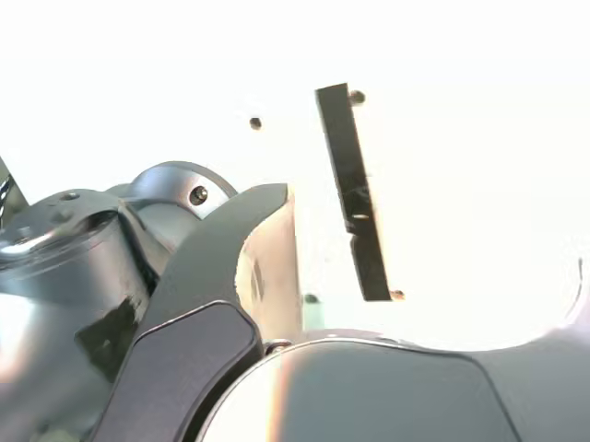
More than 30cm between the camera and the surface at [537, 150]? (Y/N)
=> N.
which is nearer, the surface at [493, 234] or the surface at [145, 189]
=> surface at [493, 234]
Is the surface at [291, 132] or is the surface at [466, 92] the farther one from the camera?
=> surface at [291, 132]
